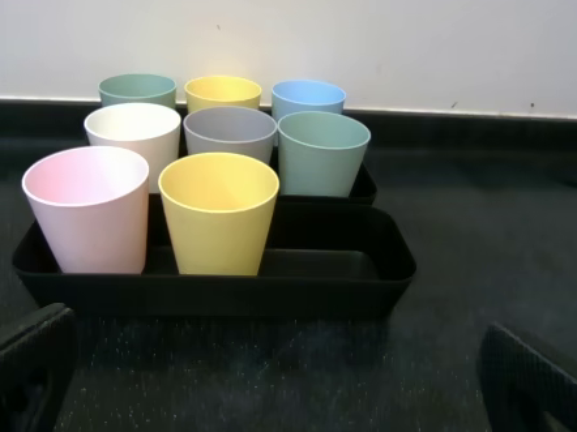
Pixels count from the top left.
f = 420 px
Measured across, the pink cup @ (84,185) comes to 2.7 inches.
The real-world width of the green cup @ (319,127) is close to 2.6 inches.
The physical width of the yellow cup @ (219,187) comes out to 2.5 inches.
The 3D distance between the green cup @ (319,127) and the pink cup @ (84,185) comes to 8.0 inches.
